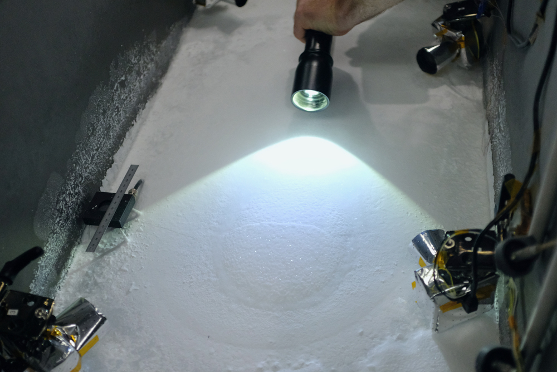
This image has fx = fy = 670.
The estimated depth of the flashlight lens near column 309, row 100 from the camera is 961mm.
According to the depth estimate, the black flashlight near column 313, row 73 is 928mm from the camera.
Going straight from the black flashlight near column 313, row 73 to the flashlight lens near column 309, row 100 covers 47mm.
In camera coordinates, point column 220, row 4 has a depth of 1172mm.
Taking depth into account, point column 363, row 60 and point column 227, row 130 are 249mm apart.
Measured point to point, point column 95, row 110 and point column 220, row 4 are 390mm apart.
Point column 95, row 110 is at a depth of 881mm.
